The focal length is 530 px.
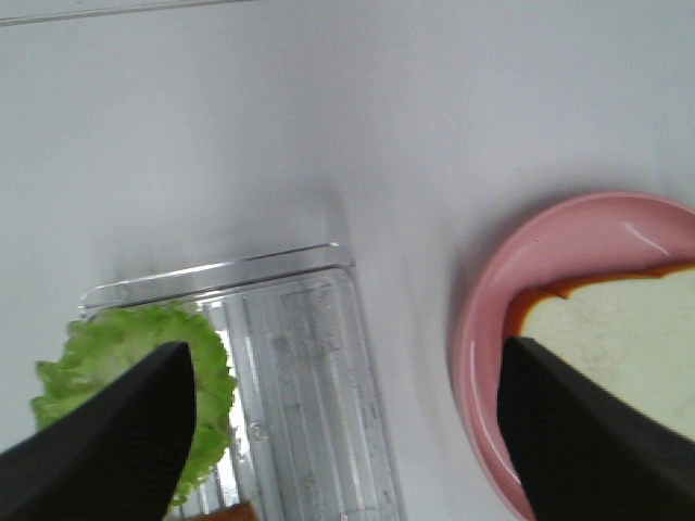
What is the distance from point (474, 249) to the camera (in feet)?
1.095

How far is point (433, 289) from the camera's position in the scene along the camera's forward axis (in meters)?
0.329

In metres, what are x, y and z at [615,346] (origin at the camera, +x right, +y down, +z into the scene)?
(0.157, 0.064, 0.314)

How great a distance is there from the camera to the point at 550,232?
32.8 centimetres

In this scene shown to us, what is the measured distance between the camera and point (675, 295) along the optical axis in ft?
1.050

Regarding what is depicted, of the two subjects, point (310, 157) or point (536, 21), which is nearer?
point (310, 157)

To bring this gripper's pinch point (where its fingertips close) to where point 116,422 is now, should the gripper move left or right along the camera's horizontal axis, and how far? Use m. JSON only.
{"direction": "left", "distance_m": 0.035}

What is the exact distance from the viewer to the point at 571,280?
1.082 ft

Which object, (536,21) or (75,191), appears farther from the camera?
(536,21)

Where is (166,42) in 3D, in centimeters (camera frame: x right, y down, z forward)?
(-10.4, -11.3, 31.4)

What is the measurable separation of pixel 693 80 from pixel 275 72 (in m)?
0.277

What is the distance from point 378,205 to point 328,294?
0.062m

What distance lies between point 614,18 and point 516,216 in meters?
0.148

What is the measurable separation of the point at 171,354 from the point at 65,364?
15.4 centimetres

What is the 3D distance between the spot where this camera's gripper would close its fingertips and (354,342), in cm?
20.1

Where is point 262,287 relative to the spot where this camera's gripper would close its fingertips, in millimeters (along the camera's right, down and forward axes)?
(-49, -2, 193)

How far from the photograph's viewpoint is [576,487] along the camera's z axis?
0.087m

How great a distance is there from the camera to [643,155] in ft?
1.156

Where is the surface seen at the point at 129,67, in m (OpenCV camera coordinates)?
(-0.124, -0.097, 0.310)

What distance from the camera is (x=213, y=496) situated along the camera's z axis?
305 millimetres

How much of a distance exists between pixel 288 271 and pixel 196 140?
9.4cm

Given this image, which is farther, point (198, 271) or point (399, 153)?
point (399, 153)

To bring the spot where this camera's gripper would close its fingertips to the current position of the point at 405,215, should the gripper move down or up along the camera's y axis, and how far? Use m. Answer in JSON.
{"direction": "up", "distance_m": 0.045}

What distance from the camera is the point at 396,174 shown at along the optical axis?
0.329m

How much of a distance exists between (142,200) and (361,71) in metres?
0.151
